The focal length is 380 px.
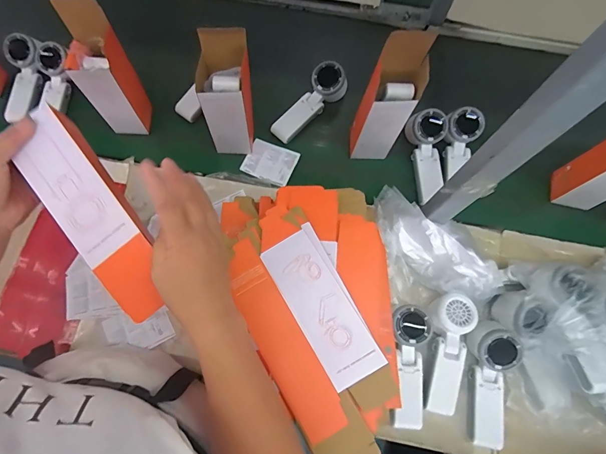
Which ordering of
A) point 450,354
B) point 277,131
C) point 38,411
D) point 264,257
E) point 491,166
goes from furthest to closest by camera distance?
point 277,131, point 450,354, point 264,257, point 491,166, point 38,411

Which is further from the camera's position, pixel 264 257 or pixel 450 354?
pixel 450 354

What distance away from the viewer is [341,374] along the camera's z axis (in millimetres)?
408

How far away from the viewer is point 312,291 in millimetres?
435

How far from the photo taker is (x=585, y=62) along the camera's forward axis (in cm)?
26.7

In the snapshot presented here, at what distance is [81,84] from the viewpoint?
0.540 metres

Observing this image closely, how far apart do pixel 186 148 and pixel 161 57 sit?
7.83 inches

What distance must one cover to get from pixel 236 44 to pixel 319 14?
1.189 ft

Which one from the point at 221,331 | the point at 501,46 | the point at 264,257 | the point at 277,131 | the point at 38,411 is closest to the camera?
the point at 38,411

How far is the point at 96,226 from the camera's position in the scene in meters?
0.363

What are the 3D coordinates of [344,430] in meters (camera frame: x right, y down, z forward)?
(0.041, 0.207, 0.388)

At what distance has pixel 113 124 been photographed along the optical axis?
0.642 metres

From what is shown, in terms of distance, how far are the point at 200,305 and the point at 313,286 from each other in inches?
5.75

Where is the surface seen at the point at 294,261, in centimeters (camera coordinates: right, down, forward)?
(-1.1, 4.1, 44.7)

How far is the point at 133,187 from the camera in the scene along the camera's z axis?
63.2 cm

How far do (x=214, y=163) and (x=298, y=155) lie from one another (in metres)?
0.151

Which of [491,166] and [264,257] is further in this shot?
[264,257]

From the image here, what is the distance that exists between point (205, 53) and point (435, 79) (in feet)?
1.834

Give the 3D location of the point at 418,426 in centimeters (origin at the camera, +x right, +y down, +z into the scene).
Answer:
(15.7, 27.4, 53.2)

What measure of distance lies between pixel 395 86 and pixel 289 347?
0.374m

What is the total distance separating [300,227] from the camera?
46.4 cm

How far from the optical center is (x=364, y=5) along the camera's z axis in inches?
29.73

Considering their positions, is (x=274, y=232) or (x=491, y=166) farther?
(x=274, y=232)
